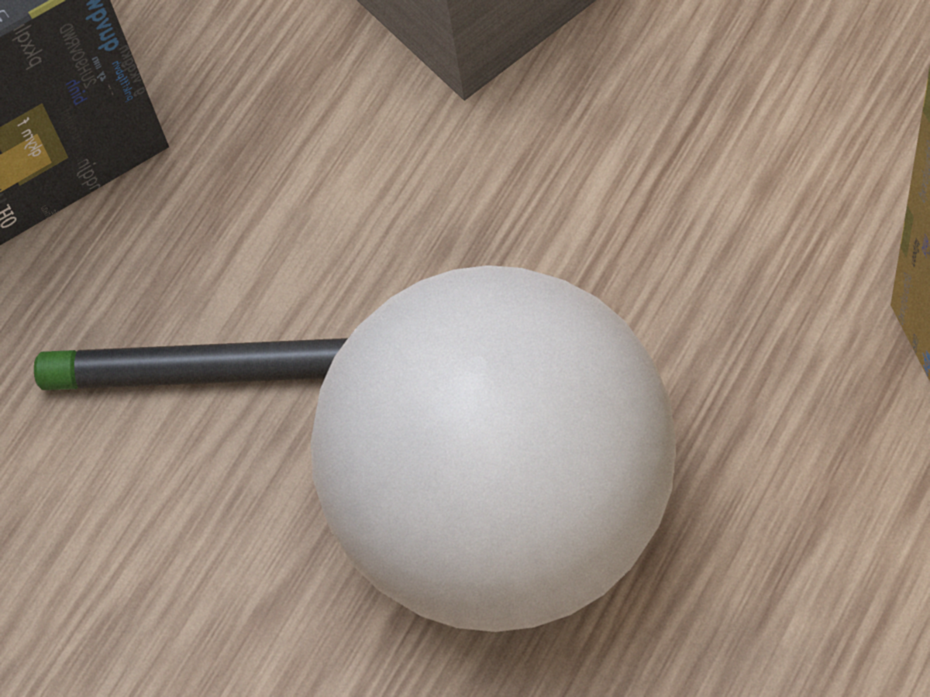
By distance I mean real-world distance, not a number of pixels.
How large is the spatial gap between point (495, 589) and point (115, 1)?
0.678 ft

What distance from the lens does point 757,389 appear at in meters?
0.463

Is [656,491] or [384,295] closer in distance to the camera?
[656,491]

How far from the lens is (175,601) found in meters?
0.454

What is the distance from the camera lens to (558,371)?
393 mm

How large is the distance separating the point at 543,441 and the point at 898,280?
0.108 m

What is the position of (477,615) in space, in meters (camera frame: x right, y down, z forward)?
(0.002, 0.051, 0.406)

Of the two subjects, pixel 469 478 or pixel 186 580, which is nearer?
pixel 469 478

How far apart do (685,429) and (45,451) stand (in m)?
0.141

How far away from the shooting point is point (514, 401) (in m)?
0.389

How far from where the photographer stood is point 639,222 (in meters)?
0.485

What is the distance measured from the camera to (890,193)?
1.583ft

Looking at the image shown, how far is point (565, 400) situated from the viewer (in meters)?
0.391

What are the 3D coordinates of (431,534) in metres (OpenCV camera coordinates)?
(-0.006, 0.034, 0.393)

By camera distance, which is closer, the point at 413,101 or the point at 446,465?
the point at 446,465

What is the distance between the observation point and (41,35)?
45.2 cm

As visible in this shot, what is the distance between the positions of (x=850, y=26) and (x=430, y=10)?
0.101 meters
